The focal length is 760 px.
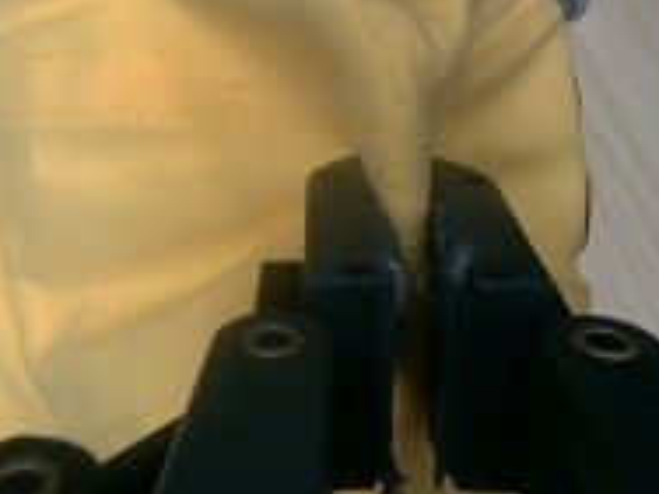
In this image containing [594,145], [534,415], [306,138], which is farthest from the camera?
[594,145]

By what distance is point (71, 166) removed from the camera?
0.134 meters

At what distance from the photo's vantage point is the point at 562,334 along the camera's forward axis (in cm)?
7.5

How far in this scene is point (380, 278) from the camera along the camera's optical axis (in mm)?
79

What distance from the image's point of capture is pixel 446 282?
8.6 centimetres

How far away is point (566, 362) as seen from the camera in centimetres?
7.1

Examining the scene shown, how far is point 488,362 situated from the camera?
3.19 inches

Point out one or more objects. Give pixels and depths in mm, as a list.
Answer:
- yellow hat [155, 138]: 129 mm

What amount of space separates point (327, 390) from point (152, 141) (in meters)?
0.076

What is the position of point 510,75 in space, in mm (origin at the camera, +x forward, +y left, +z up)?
(150, -36, 34)

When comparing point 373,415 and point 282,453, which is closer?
point 282,453

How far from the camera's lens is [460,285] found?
8.1 cm

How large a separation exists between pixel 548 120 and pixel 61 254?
100 millimetres

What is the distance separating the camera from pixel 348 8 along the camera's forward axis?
94 millimetres

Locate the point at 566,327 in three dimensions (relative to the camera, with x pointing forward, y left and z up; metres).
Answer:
(0.076, -0.023, -0.008)
